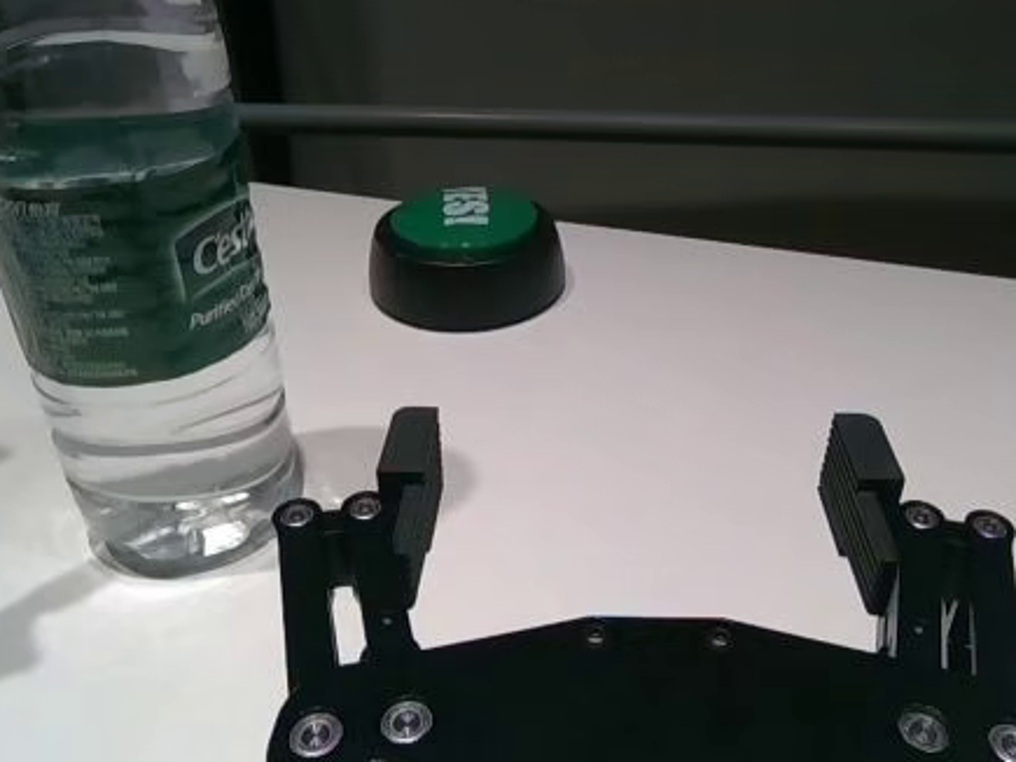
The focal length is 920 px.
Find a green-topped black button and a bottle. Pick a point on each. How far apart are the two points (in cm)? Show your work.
Green-topped black button: at (465, 260), depth ~ 37.1 cm
Bottle: at (66, 26), depth ~ 18.9 cm
Gap across the image ~ 7.1 cm
Depth gap = 37.1 - 18.9 = 18.2 cm
Total distance = sqrt(gap across the image**2 + depth gap**2) = sqrt(7.1**2 + 18.2**2) = 19.5 cm
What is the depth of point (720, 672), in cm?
10.7
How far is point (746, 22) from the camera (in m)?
0.859
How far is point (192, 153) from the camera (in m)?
0.213
